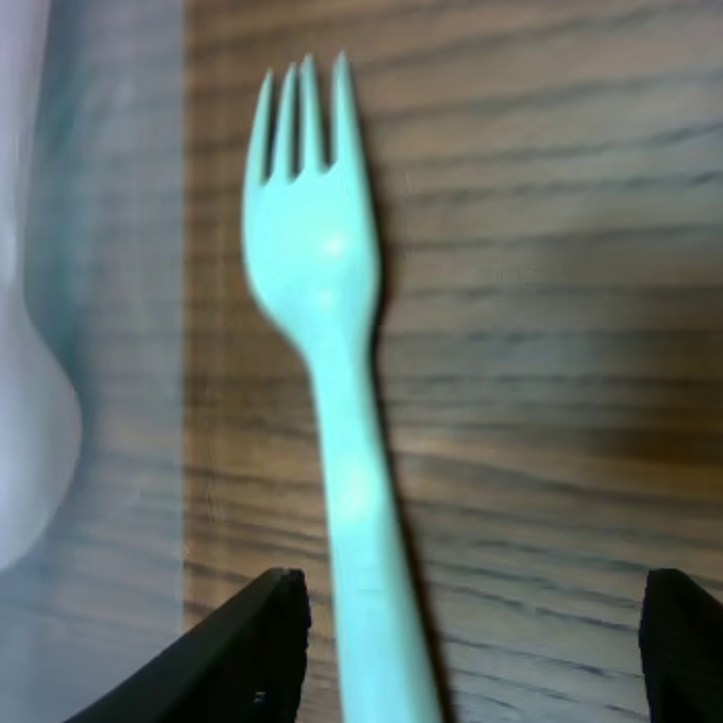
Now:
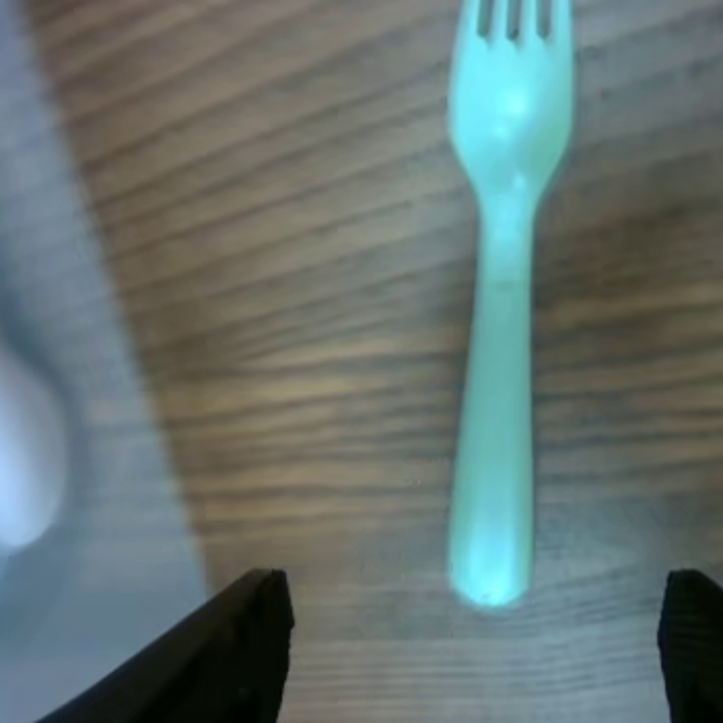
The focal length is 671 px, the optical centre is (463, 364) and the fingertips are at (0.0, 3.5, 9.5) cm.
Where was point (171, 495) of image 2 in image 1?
[179, 560]
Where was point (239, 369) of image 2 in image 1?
[304, 432]
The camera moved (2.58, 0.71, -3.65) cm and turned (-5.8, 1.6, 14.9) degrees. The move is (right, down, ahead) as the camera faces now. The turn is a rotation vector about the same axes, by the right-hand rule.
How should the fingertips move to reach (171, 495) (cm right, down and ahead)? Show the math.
In image 1: (179, 560)
Lens distortion: small
With the camera's turn undone = (179, 560) rotated by (5.8, -1.6, -14.9) degrees = (216, 557)
Parallax in y = 557 - 495 = 62 px
Pixels from centre = 557 - 364 = 193 px
Depth = (focal length * move down - pixels from centre * move ahead) / parallax = (671 * 0.71 - 193 * (-3.65)) / 62 = (476.41 - (-704.45)) / 62 = 1180.86 / 62 = 19.0 cm
Right of the camera = (x - centre x) * depth / focal length = (171 - 463) * 19.0 / 671 = -8.3 cm
Down from the camera = (y - centre y) * depth / focal length = (495 - 364) * 19.0 / 671 = 3.7 cm
Offset = (right, down, depth) - fingertips = (-8.3, 3.7, 19.0) - (0.0, 3.5, 9.5) = (-8.3, 0.2, 9.5) cm
Between the fingers? no
